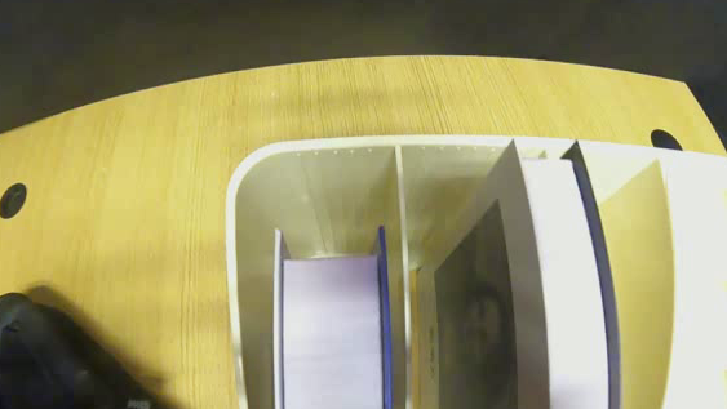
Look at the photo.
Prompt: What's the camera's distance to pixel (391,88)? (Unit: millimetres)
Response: 456 mm

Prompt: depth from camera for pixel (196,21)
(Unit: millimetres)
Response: 364 mm

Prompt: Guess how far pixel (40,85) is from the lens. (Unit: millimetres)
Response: 399 mm

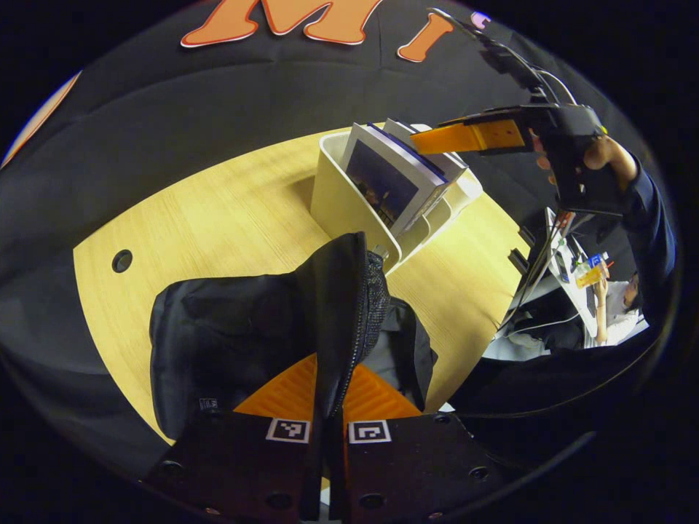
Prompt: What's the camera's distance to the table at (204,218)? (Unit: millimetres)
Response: 419 mm

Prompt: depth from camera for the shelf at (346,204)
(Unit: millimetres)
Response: 361 mm

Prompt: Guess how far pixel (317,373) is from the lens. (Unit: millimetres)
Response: 105 mm

